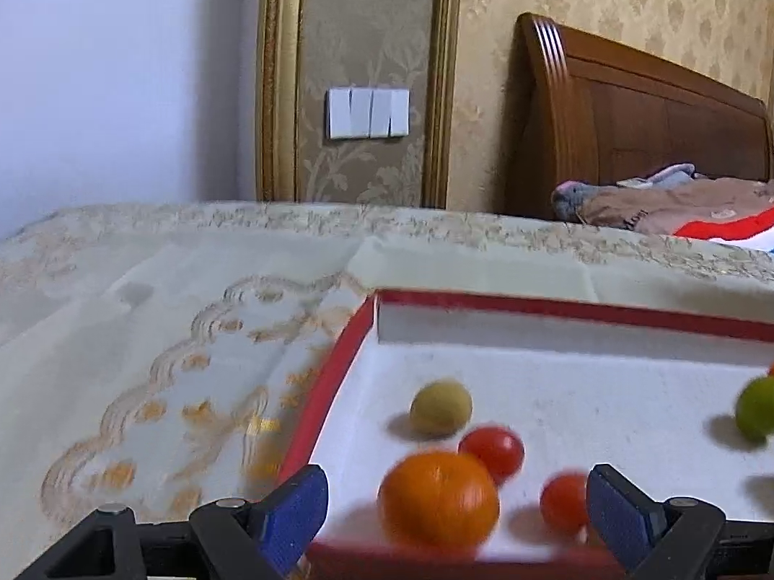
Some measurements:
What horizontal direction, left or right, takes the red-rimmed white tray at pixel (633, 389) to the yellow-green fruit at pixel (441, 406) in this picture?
left
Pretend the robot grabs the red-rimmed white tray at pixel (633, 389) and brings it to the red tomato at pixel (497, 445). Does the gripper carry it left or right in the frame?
left
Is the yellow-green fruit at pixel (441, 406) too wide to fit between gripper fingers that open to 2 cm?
yep
